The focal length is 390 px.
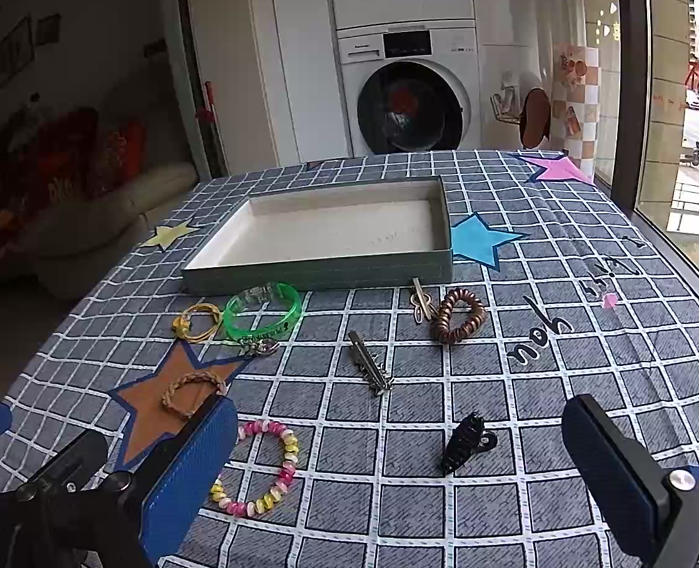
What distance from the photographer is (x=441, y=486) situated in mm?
197

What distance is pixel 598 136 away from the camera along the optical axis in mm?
1162

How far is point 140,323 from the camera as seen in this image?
0.391 metres

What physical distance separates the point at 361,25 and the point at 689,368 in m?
1.650

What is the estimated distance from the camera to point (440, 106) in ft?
4.477

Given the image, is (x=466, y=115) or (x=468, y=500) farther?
(x=466, y=115)

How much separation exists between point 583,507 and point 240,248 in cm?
46.5

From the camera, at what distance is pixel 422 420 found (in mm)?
237

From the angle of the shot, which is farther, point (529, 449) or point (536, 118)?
point (536, 118)

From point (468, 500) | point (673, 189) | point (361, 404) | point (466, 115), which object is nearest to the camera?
point (468, 500)

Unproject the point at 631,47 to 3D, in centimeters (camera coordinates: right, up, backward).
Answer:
(90.4, 80.5, -83.6)

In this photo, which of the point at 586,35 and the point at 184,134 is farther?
the point at 184,134

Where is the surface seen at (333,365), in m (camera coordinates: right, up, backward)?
(-0.013, -0.062, -0.294)

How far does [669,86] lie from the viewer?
807 mm

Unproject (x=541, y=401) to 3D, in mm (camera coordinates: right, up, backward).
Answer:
(127, -80, -227)

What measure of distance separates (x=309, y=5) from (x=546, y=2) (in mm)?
996

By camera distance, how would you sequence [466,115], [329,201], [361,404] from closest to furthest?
[361,404] < [329,201] < [466,115]

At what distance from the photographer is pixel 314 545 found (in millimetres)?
179

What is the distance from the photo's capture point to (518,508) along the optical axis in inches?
6.82

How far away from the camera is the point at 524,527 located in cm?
16.3

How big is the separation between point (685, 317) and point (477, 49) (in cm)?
152.1

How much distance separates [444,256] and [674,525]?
0.307 metres

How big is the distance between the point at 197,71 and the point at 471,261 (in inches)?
56.07
